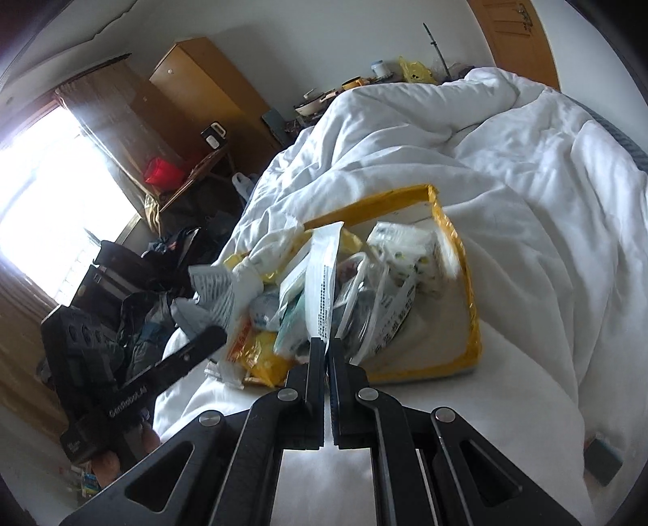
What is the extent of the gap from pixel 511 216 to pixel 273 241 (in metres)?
0.295

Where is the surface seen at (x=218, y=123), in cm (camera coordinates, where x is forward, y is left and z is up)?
(163.9, 83.2, 128.3)

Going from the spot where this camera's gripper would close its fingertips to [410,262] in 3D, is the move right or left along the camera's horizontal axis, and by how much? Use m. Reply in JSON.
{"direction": "right", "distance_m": 0.065}

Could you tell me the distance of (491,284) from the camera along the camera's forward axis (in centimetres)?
19.1

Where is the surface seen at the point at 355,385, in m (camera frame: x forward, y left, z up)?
(0.087, -0.014, -0.040)

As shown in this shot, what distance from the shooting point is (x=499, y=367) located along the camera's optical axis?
0.147 metres

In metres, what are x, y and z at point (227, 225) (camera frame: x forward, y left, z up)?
(2.170, 0.851, 0.503)

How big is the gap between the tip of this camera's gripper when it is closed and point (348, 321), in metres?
0.043

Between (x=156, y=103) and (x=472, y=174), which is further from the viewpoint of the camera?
(x=156, y=103)

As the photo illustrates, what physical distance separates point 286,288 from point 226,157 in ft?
6.712

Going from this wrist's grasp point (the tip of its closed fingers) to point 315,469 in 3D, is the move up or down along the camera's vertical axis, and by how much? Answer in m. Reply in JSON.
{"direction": "down", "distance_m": 0.108}

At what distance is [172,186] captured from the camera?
5.610 feet

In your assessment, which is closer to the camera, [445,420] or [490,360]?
[445,420]

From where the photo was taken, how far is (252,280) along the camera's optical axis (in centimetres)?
27.3

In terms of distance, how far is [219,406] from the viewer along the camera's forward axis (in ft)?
0.822

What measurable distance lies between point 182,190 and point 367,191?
171.8 centimetres

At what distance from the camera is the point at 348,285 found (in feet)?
0.591

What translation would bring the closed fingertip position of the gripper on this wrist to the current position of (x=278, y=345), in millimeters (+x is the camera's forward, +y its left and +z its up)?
(73, 36, -19)

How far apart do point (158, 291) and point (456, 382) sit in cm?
167.8

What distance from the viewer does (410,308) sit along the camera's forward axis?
0.201m

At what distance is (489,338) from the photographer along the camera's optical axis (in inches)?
6.60

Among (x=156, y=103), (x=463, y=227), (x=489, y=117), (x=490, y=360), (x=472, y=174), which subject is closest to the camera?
(x=490, y=360)

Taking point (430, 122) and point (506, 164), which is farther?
point (430, 122)

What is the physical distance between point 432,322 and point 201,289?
0.198 metres

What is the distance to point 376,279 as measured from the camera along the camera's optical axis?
17.8 cm

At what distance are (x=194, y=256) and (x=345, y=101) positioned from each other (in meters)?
1.462

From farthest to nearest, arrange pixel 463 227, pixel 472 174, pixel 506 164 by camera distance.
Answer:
pixel 506 164 → pixel 472 174 → pixel 463 227
